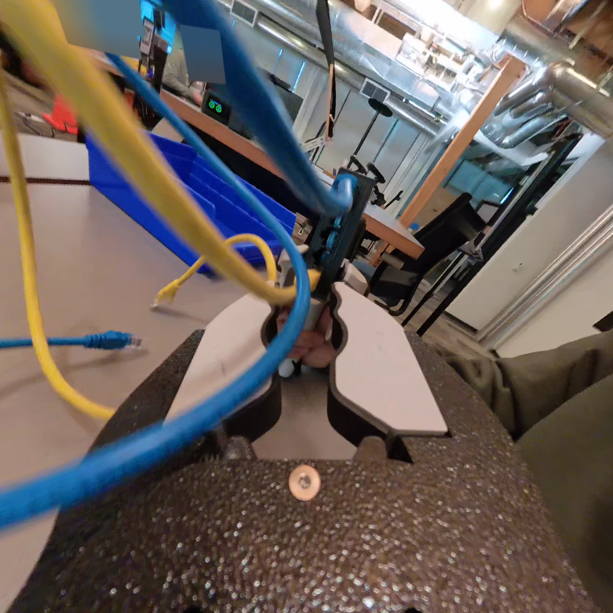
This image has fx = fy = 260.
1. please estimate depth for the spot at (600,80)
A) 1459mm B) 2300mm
B)
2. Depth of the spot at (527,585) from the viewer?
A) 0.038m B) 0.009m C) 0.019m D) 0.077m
A)
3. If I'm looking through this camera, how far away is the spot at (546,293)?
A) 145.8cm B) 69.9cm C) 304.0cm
C)
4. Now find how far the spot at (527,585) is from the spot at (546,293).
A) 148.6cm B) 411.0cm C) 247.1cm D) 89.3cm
B)
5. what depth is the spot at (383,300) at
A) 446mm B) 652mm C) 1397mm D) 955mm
C)
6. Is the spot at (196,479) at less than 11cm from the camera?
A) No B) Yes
B)
